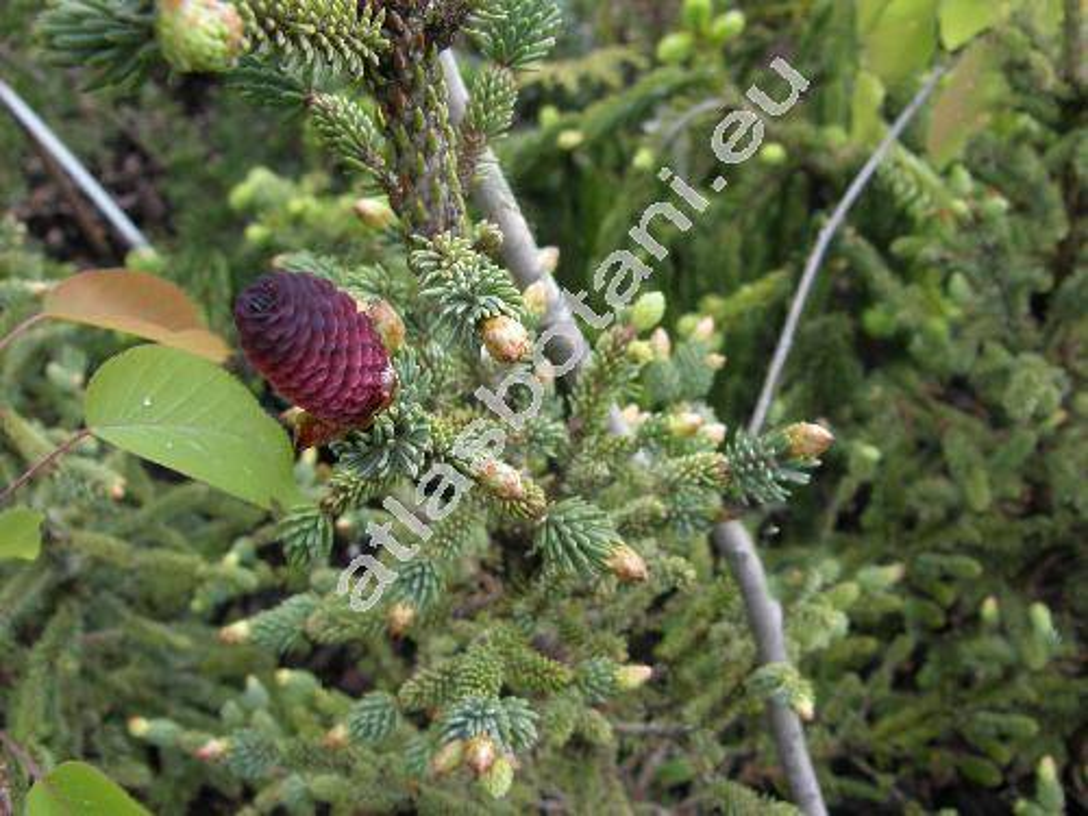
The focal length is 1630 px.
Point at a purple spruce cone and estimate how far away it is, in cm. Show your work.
Location: (316, 347)
Edges: (251, 286), (381, 410)
Span in pixels = sqrt((381 - 251)^2 + (410 - 286)^2) = 180 px
Real span ≈ 2.6 cm
Distance = focal length * real span / span in pixels = 1630 * 2.6 / 180 = 23.5 cm
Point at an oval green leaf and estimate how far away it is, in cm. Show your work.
Location: (192, 423)
Edges: (96, 373), (303, 499)
Span in pixels = sqrt((303 - 96)^2 + (499 - 373)^2) = 242 px
Real span ≈ 4.1 cm
Distance = focal length * real span / span in pixels = 1630 * 4.1 / 242 = 27.6 cm
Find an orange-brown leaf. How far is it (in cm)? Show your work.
Location: (136, 310)
Edges: (57, 286), (229, 349)
Span in pixels = sqrt((229 - 57)^2 + (349 - 286)^2) = 183 px
Real span ≈ 3.4 cm
Distance = focal length * real span / span in pixels = 1630 * 3.4 / 183 = 30.3 cm
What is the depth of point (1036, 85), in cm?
43.2
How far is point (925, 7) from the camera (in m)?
0.34
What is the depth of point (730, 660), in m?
0.38
